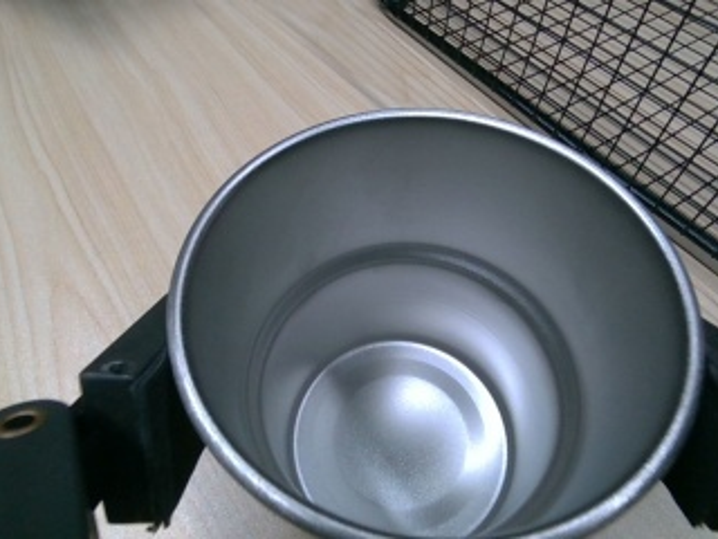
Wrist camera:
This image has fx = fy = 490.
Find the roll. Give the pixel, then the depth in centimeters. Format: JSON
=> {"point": null, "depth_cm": null}
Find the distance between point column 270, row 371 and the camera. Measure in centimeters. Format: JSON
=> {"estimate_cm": 10.0}
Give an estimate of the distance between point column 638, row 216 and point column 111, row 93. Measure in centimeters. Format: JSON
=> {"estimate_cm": 24.7}
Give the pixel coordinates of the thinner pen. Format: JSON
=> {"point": null}
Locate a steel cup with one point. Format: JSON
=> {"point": [431, 326]}
